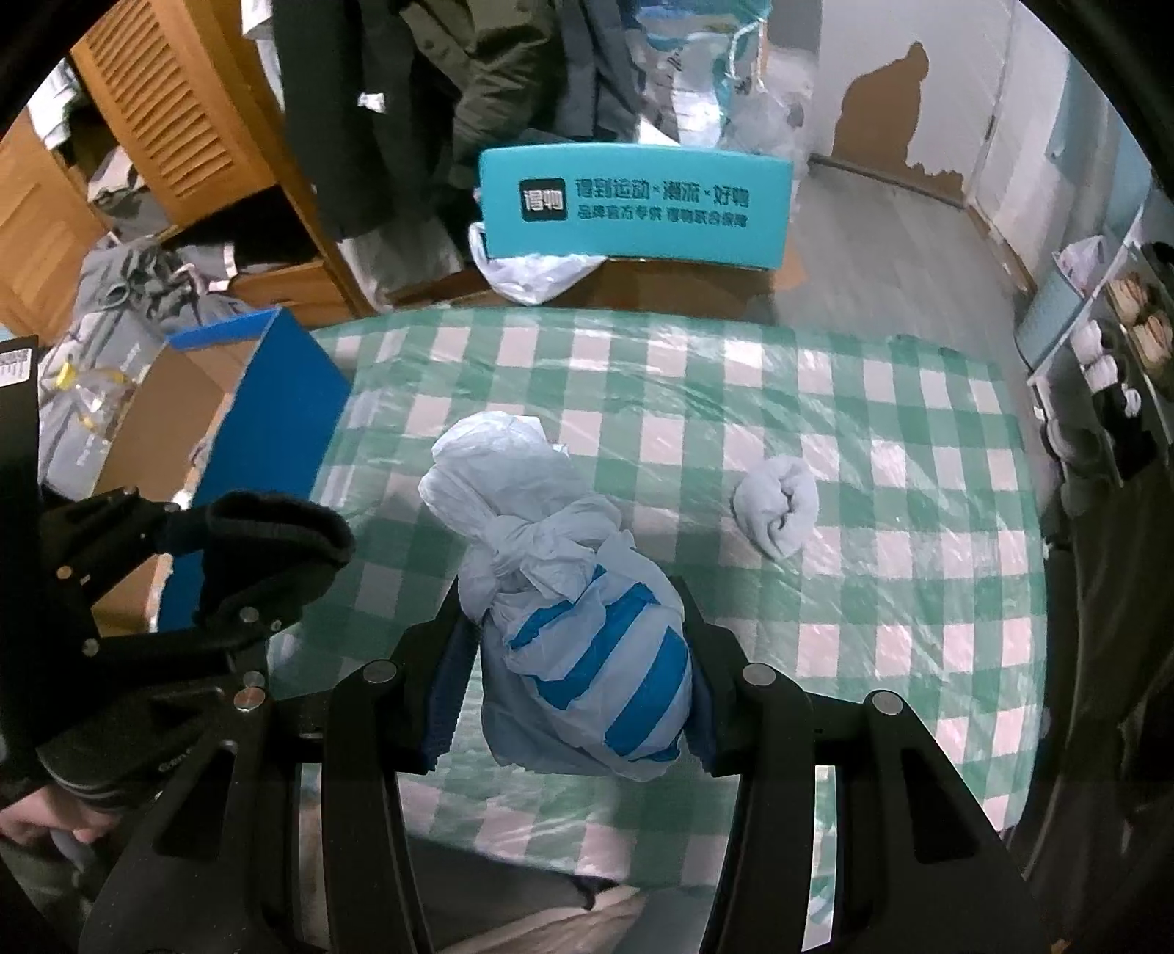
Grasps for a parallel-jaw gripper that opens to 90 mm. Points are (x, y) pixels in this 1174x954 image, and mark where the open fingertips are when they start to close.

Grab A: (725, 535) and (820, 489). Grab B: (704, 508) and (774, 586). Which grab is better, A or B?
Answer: A

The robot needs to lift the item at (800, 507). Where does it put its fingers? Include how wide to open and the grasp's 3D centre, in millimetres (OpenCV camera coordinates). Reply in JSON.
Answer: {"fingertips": [[734, 469], [813, 554]], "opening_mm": 78, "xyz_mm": [134, 24, 272]}

